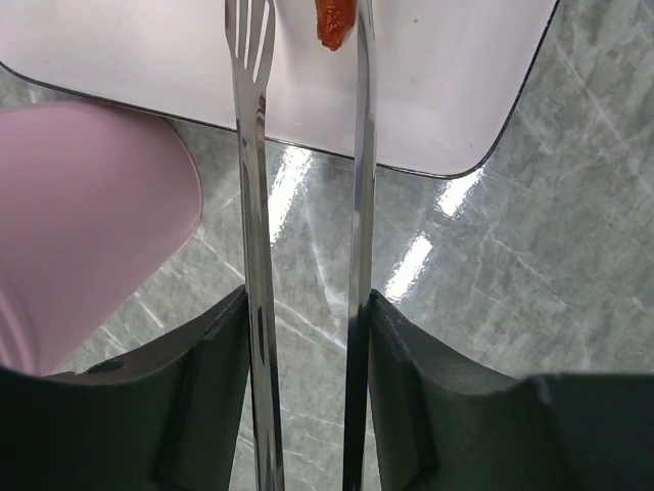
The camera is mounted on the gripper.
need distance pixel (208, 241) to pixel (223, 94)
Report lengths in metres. About 0.099 m
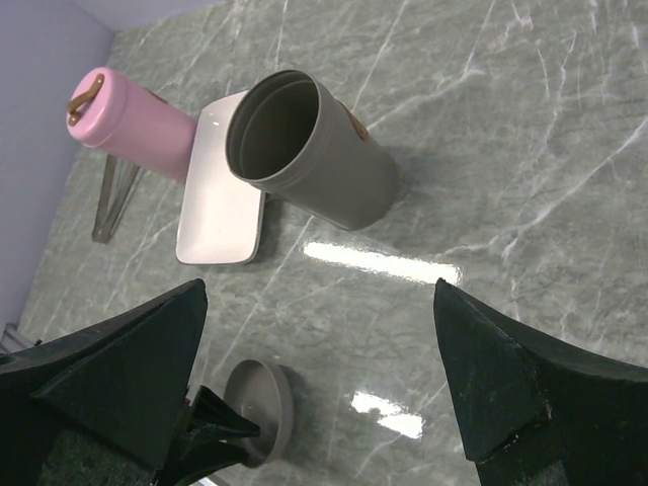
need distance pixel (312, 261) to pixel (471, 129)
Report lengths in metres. About 0.227 m
